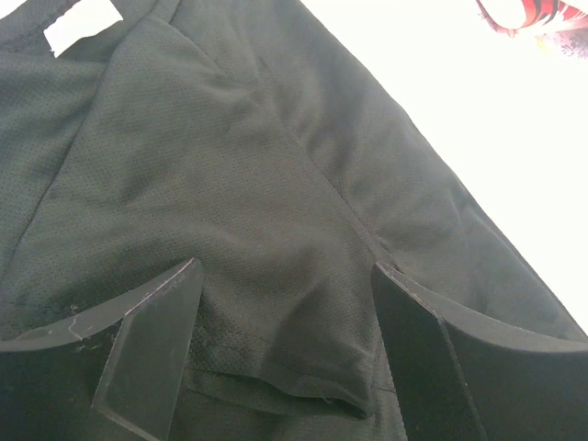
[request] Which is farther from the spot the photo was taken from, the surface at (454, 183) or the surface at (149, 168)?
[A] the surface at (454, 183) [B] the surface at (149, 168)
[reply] [A]
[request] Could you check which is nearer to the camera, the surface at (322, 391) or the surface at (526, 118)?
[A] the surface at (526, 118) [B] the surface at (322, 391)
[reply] [B]
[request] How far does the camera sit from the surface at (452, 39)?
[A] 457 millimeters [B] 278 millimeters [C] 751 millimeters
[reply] [B]
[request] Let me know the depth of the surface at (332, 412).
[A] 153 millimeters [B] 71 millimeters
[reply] [A]
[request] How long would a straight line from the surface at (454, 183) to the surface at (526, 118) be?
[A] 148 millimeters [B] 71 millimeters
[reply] [A]
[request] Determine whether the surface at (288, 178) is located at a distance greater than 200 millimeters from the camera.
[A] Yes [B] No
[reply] [B]
